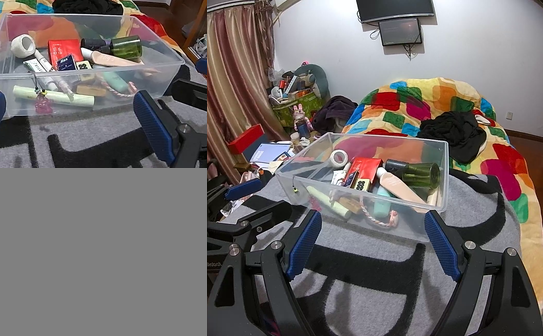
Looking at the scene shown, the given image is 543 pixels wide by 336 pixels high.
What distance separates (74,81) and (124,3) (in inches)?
29.88

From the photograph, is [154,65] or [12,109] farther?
[154,65]

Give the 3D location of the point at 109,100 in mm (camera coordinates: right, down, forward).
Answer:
(9, 22, 225)

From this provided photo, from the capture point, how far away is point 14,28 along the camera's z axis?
255mm

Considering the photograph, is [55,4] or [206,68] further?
[55,4]

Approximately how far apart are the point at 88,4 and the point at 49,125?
61.9 centimetres

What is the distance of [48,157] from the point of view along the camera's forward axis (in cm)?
16.9

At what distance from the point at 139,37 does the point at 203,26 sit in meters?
1.450

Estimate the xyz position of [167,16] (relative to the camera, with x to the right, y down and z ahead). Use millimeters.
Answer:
(930, -875, 2166)

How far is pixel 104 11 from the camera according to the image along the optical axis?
2.369 feet

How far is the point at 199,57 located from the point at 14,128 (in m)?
1.638

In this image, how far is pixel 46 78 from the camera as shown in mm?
160

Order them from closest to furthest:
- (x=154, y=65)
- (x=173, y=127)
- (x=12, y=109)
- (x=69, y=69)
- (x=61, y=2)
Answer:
1. (x=173, y=127)
2. (x=12, y=109)
3. (x=154, y=65)
4. (x=69, y=69)
5. (x=61, y=2)

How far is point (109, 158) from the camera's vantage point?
0.185 meters

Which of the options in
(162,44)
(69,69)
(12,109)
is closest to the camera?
(12,109)

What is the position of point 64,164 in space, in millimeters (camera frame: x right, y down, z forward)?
(-36, 89, 168)

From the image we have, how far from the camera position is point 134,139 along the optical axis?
20.9 centimetres

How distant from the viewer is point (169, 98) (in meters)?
0.281

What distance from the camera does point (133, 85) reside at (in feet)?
0.719

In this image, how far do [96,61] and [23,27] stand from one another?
0.140m

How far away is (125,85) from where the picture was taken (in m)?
0.213

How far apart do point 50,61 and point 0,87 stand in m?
0.126

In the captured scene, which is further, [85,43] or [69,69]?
[85,43]
